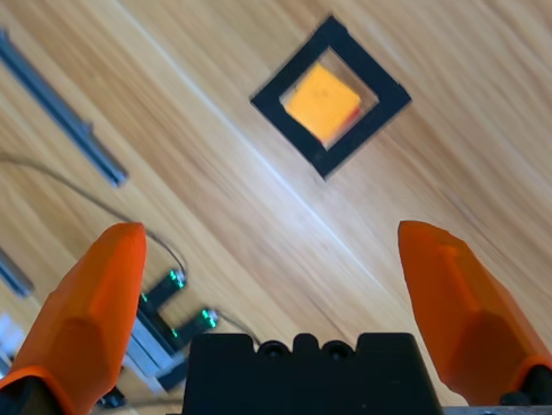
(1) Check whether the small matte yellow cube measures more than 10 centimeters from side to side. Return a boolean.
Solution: false
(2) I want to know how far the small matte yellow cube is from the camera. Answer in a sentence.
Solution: In this image, the depth of the small matte yellow cube is roughly 31.6 centimeters.
